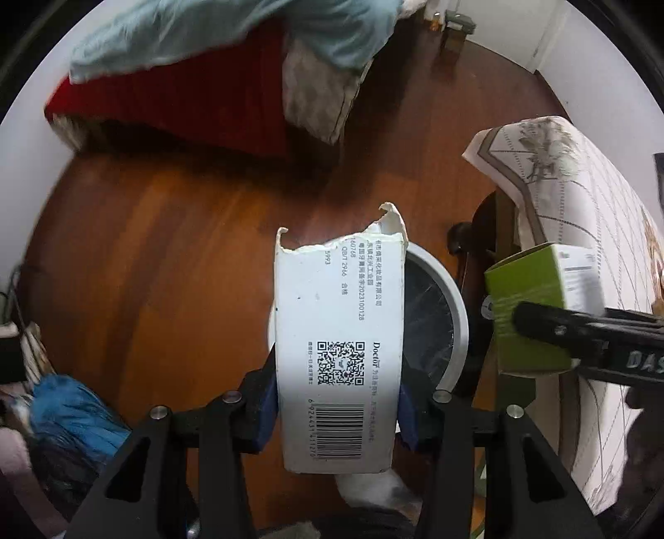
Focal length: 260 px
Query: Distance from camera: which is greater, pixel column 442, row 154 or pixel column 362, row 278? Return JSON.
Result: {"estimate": "pixel column 442, row 154"}
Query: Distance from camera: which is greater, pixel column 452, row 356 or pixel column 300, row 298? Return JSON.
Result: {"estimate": "pixel column 452, row 356"}
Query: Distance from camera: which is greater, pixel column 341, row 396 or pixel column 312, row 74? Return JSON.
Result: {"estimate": "pixel column 312, row 74"}
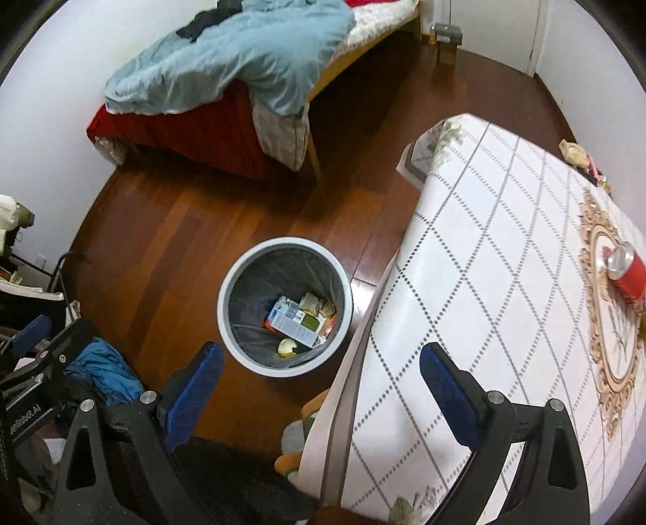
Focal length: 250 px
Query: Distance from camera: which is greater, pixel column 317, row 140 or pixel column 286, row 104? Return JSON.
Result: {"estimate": "pixel column 317, row 140"}
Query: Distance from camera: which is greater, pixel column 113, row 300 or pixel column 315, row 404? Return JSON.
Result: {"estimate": "pixel column 113, row 300"}
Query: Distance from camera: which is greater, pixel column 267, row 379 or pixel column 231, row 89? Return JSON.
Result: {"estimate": "pixel column 267, row 379"}
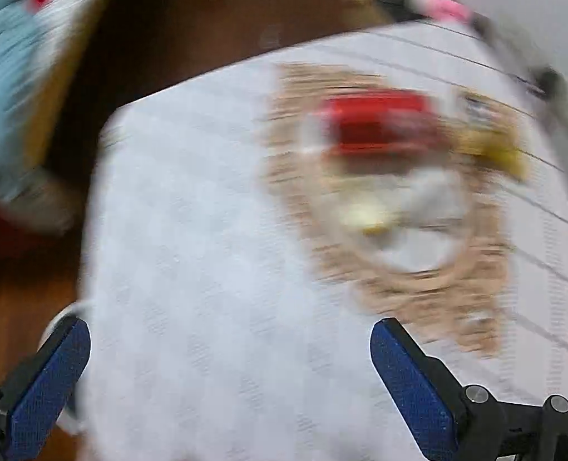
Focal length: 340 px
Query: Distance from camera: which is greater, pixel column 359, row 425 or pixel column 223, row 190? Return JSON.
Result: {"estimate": "pixel column 223, row 190"}
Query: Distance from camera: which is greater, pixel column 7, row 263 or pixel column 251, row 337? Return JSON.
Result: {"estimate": "pixel column 7, row 263"}
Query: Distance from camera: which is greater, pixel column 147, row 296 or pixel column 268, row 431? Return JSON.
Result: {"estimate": "pixel column 147, row 296"}
